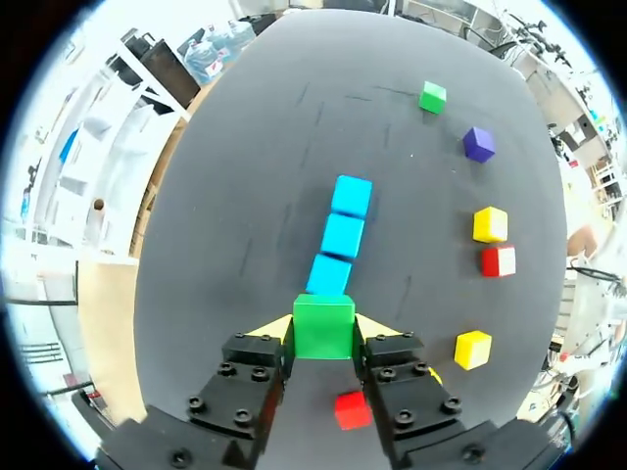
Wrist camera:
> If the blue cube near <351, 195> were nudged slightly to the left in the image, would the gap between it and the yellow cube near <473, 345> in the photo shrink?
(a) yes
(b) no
(b) no
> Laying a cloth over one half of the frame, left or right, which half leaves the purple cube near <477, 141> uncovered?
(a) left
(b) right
(a) left
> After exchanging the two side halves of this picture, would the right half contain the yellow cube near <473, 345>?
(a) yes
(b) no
(b) no
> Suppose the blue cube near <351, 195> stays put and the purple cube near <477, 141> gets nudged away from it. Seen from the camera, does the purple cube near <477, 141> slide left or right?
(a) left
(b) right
(b) right
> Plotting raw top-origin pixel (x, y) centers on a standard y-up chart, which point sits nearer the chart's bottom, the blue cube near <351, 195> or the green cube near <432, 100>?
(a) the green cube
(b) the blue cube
(a) the green cube
